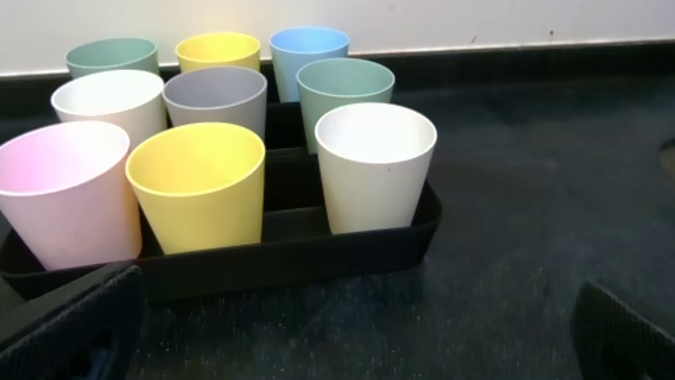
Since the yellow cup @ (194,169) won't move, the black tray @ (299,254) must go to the left in the image to meet it.
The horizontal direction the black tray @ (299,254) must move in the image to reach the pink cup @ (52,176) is left.
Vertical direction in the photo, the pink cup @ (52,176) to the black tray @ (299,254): down.
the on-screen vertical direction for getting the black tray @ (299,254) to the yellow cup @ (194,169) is up
